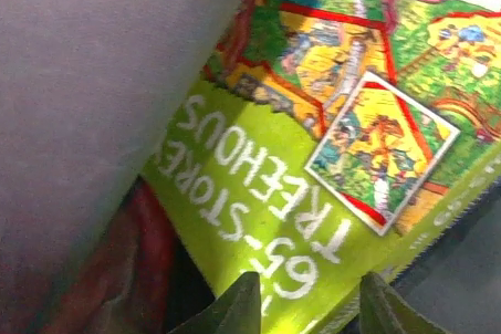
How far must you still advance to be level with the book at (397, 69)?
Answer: 5.5 cm
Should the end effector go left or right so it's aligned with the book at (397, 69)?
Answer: Right
